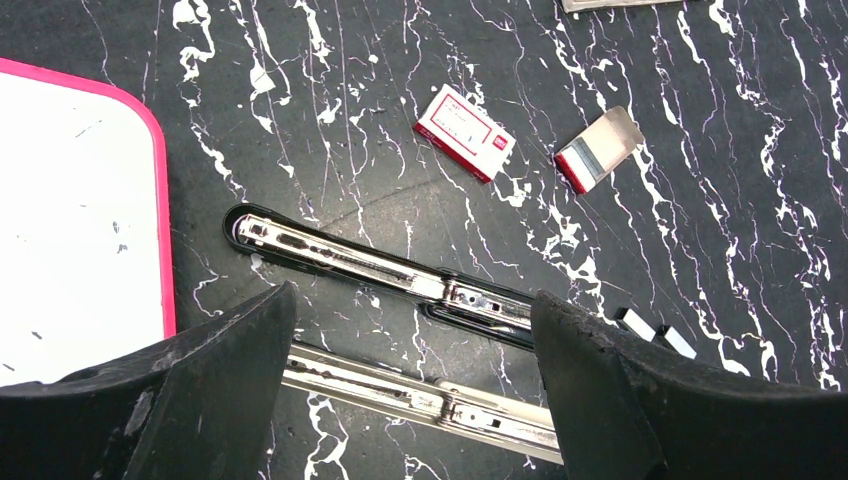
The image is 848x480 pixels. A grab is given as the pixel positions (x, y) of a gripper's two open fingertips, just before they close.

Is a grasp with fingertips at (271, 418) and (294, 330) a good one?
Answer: No

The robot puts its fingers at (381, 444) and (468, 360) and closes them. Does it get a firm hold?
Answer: Yes

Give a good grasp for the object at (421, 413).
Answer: [[410, 434], [431, 363]]

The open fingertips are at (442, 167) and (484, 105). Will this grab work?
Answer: Yes

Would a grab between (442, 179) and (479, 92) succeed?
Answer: Yes

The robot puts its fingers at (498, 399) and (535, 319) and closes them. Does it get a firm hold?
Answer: No

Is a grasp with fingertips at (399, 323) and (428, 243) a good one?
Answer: Yes

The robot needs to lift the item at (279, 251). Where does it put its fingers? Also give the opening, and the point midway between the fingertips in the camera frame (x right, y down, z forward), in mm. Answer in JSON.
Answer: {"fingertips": [[382, 308], [405, 245]], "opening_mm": 45, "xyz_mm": [-15, 22, 291]}

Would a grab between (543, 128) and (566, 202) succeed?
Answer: No

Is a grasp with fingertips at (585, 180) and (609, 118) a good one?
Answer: No

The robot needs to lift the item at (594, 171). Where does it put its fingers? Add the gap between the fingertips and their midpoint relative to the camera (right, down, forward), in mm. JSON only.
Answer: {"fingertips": [[576, 118], [618, 179]], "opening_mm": 62, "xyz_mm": [150, -78, 356]}

